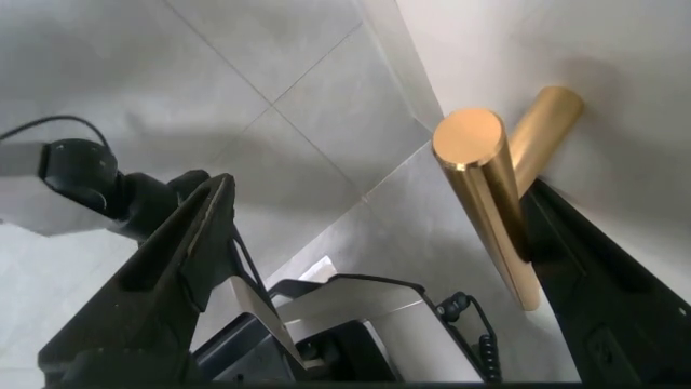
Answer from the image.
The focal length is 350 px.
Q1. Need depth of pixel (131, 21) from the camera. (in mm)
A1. roughly 483 mm

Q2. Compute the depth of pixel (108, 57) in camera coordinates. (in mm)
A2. roughly 506 mm

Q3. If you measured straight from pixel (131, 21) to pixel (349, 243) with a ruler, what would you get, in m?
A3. roughly 0.651 m

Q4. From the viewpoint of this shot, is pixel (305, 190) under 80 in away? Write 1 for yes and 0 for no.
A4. 1

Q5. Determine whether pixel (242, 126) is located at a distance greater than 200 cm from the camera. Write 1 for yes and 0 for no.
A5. 0

